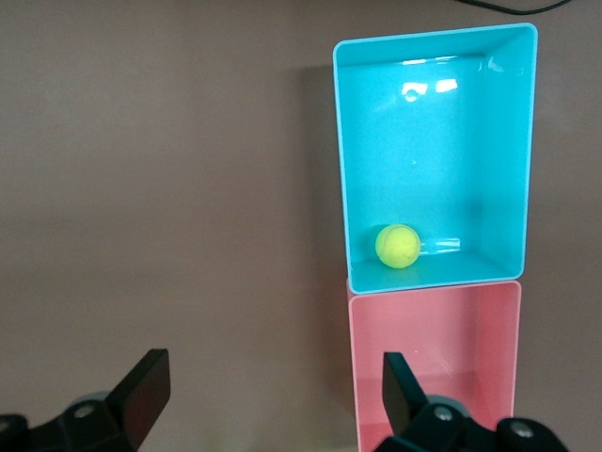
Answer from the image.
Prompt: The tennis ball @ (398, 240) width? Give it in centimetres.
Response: That'd be about 6.5 centimetres.

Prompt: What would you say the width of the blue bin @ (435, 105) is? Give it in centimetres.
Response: I'd estimate 25.2 centimetres.

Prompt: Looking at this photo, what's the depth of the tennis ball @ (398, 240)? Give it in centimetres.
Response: It's 53.3 centimetres away.

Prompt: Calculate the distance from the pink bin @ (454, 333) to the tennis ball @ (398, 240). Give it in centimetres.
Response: Around 22.5 centimetres.

